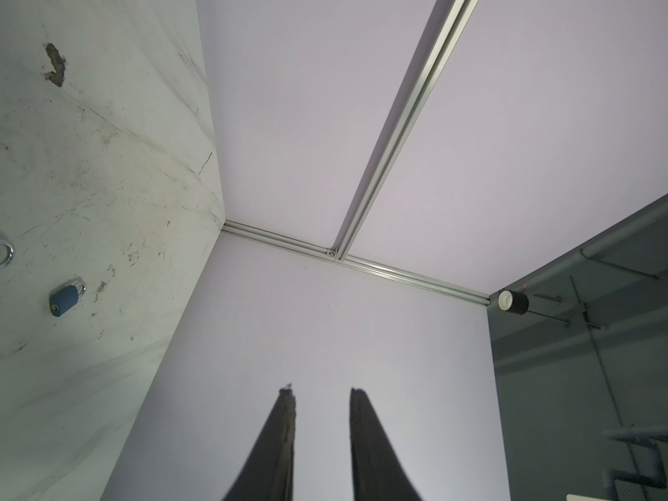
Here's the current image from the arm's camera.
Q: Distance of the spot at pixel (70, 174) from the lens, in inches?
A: ~11.3 in.
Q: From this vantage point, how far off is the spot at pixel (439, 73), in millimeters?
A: ~466 mm.
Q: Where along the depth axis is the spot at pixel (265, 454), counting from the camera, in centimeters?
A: ~6.7 cm.
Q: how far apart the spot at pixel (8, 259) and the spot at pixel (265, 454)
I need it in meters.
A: ~0.323 m.
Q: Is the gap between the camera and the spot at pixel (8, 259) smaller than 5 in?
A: No.
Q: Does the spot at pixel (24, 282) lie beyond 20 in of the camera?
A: No.
